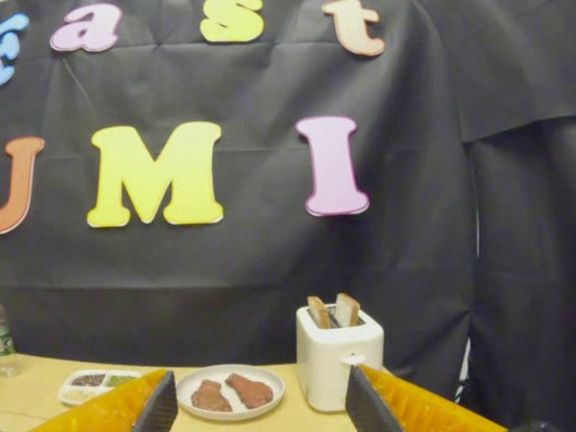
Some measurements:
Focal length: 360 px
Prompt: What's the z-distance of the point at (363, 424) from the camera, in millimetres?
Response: 117

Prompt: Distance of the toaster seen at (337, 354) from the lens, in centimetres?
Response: 48

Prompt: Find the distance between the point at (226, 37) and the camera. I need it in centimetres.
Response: 92

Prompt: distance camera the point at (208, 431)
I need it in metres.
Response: 0.43

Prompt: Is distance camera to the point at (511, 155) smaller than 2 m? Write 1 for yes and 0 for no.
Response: 1

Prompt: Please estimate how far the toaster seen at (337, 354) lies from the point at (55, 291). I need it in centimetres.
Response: 72

